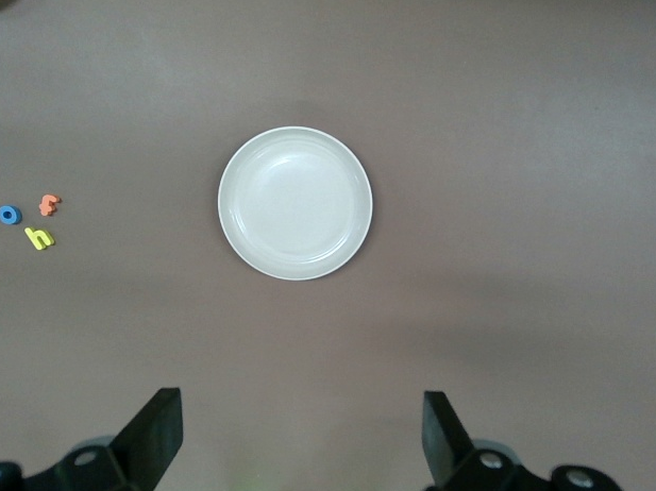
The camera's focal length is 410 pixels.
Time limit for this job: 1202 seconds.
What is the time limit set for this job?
1202 seconds
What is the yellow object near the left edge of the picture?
A small letter "n" or "h" shape
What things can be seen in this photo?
A white plate, three small colourful letter-shaped pieces and two dark gripper fingers on a plain greyish surface.
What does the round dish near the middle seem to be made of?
Glazed ceramic, by the look of it
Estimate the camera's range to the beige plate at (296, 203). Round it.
55 cm
